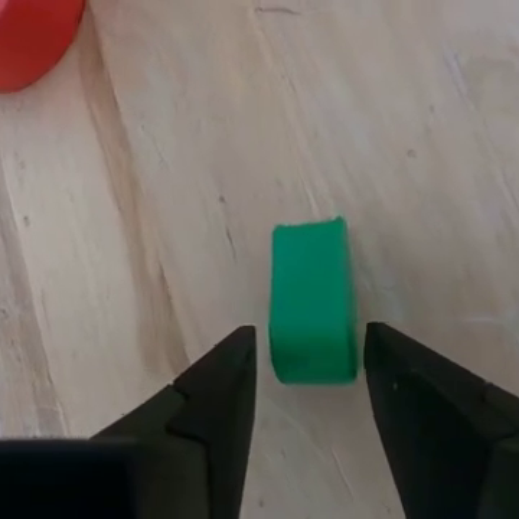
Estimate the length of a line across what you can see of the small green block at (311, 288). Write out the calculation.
True span ≈ 3.6 cm
Opposite edges: (310, 223), (314, 384)
Apparent span = sqrt((314 - 310)^2 + (384 - 223)^2) = 161 px
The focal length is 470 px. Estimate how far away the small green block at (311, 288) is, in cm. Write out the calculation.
Distance = focal length * true span / apparent span = 470 * 3.6 / 161 = 10.5 cm
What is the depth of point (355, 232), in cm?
12.0
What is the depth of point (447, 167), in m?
0.11
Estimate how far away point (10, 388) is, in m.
0.15
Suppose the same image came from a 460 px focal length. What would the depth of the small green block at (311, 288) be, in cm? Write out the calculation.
Distance = focal length * true span / apparent span = 460 * 3.6 / 161 = 10.3 cm
